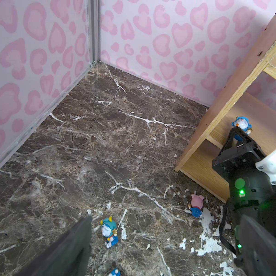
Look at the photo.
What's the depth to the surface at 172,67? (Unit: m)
Roughly 0.607 m.
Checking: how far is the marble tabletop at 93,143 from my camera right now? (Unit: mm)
The camera is 444 mm from the marble tabletop at 93,143.
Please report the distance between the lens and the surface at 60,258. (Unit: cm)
Roughly 7.4 cm.
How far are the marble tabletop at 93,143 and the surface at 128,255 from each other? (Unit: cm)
Looks like 26.1 cm.
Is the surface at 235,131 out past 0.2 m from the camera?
Yep.
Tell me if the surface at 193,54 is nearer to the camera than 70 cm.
Yep.
